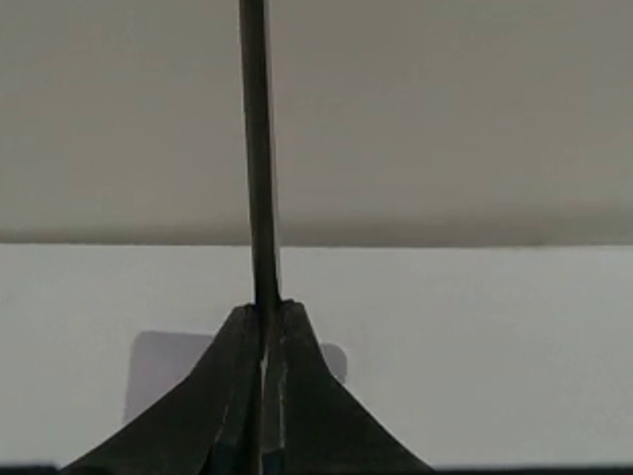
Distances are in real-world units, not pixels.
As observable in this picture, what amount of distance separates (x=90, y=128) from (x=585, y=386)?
0.303m

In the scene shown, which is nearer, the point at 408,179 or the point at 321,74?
the point at 321,74

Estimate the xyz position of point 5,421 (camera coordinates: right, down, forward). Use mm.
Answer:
(-186, 109, 475)

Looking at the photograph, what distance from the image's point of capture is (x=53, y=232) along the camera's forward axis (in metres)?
0.549

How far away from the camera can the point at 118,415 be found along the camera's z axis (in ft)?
1.518

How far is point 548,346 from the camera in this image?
0.437m

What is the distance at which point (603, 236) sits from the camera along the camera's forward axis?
478 mm

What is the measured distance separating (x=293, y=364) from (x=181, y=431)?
1.01 inches

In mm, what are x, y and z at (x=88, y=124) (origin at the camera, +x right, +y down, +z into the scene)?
(-129, -64, 450)

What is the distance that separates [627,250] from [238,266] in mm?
233

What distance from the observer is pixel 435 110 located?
1.338 ft

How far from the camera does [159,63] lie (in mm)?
402

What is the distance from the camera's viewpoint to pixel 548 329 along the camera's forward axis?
44.2 cm

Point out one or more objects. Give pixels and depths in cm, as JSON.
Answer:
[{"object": "organizer", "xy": [151, 372], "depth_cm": 32.8}, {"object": "chopstick", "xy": [244, 11], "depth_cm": 36.6}]

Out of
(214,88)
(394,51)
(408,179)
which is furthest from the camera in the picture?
(408,179)

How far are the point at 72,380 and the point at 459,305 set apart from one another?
0.772 ft

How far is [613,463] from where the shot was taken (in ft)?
1.292
